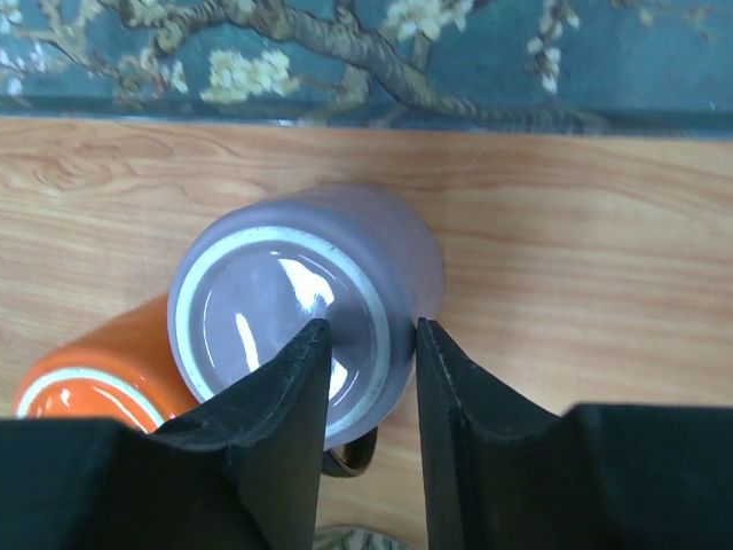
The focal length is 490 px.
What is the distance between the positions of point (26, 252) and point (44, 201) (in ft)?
0.106

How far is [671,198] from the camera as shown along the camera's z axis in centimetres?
19.5

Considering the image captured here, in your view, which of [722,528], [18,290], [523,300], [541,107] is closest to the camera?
[722,528]

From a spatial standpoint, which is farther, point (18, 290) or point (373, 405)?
point (18, 290)

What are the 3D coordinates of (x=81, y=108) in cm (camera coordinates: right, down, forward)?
(-13.9, -8.1, 24.0)

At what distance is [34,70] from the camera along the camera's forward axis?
0.789 ft

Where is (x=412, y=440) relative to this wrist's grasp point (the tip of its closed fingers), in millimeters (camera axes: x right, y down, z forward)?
(27, 65, 94)

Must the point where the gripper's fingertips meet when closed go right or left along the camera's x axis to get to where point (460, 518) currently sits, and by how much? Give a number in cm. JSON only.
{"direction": "right", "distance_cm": 1.6}

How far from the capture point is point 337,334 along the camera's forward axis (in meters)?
0.145

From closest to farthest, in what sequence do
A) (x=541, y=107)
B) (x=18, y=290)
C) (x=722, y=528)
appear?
(x=722, y=528), (x=541, y=107), (x=18, y=290)

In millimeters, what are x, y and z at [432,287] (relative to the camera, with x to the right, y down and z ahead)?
(25, 5, 189)

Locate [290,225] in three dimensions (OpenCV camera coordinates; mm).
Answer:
(-22, -14, 140)

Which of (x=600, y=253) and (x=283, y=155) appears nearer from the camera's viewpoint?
(x=600, y=253)

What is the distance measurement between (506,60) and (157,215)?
0.179 metres

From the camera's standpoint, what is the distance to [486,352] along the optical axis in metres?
0.226

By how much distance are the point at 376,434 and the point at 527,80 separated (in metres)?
0.175

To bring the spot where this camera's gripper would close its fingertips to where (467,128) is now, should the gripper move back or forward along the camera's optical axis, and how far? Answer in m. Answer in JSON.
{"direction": "forward", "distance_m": 0.054}

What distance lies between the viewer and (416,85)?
20.4 centimetres

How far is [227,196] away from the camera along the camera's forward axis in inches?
9.34

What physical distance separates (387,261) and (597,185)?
112 millimetres

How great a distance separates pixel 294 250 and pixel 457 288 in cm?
10.3

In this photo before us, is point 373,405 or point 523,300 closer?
point 373,405

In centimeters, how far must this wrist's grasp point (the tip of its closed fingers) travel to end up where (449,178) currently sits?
9.6

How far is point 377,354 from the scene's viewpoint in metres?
0.142

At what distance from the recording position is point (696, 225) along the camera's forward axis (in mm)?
196

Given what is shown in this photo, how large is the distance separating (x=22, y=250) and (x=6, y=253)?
11 mm

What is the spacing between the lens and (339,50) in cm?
20.7
